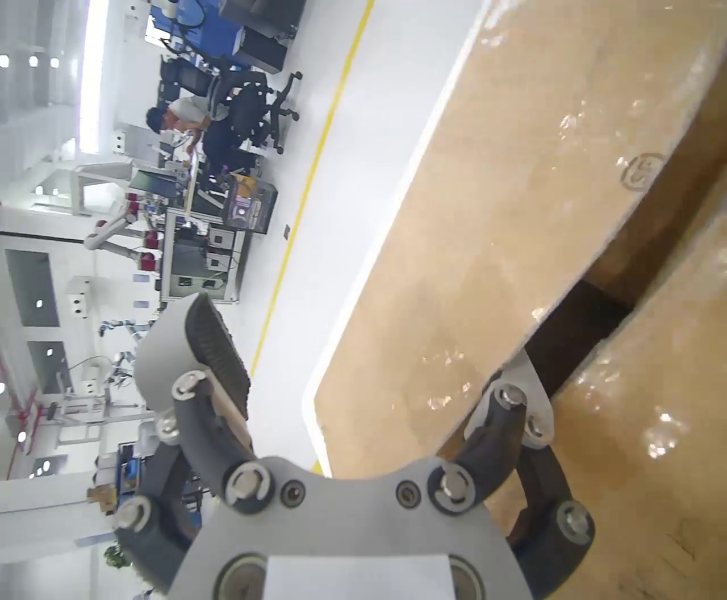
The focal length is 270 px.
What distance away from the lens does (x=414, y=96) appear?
1.22 metres

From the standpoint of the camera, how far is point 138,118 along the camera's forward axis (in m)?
4.75

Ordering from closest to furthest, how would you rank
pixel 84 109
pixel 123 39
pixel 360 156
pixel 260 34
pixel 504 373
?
pixel 504 373 < pixel 360 156 < pixel 260 34 < pixel 123 39 < pixel 84 109

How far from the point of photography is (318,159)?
1.93m

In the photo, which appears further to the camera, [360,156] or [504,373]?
[360,156]

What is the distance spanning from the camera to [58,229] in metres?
5.12

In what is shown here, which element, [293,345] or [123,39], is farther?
[123,39]

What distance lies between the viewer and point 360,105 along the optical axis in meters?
1.55

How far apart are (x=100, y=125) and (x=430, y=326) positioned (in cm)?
751.6

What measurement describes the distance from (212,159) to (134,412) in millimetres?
4601

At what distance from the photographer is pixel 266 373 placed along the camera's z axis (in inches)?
100.11

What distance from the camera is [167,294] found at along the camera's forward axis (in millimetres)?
3065

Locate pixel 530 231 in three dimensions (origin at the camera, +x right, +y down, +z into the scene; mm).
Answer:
(66, -27, 99)

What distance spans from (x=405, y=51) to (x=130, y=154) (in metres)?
6.46

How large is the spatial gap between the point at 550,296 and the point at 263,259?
113.62 inches

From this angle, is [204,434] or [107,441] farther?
[107,441]

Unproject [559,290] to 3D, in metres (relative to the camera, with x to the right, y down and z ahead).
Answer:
(0.070, -0.004, 0.090)

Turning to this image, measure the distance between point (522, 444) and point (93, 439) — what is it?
6410mm

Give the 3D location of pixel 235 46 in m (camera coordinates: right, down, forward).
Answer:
(-1.178, -2.540, 2.523)

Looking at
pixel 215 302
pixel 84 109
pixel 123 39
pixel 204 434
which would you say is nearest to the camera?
pixel 204 434

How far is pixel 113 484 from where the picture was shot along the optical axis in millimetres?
4366

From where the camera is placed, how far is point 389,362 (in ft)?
0.51

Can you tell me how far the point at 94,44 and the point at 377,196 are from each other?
6.38 meters
